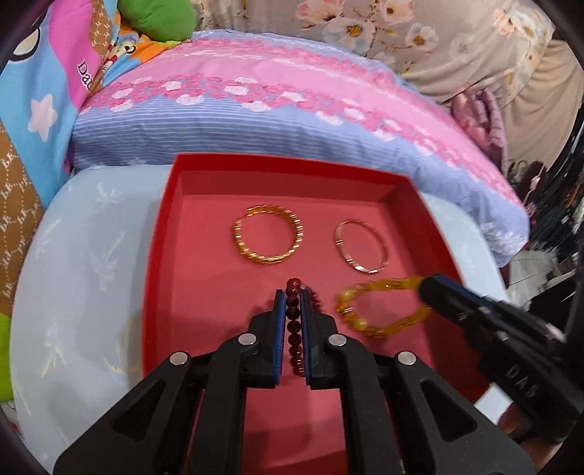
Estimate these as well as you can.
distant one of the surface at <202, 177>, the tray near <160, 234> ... surface at <202, 177>
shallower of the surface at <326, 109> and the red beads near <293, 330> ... red beads near <293, 330>
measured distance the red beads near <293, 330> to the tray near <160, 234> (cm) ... 10.0
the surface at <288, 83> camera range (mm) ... 340
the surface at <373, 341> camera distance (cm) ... 16.0
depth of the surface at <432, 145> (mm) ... 376
